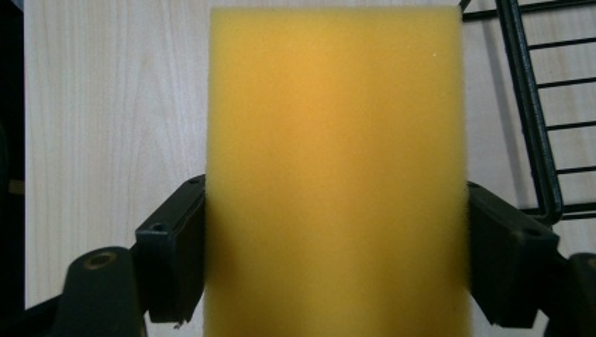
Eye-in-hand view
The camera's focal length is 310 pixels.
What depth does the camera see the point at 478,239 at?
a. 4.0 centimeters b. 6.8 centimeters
b.

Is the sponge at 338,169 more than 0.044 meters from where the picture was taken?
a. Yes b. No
a.

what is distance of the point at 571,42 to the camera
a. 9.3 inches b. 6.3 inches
b.

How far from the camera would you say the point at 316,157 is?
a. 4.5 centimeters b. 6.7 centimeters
b.

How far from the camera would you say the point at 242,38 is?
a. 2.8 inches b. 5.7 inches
a.

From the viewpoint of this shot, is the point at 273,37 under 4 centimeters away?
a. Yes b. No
b.

